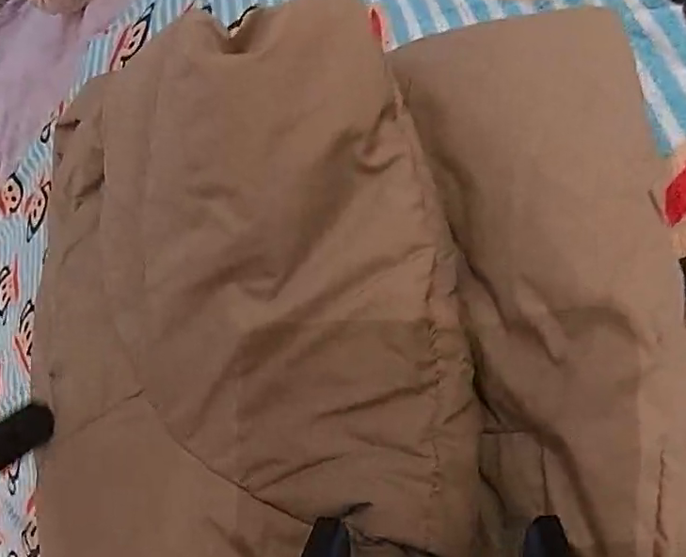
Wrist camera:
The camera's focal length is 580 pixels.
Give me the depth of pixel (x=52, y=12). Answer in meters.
0.770m

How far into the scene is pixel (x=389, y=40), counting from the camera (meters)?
0.315m

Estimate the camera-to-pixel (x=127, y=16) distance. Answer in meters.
0.599m

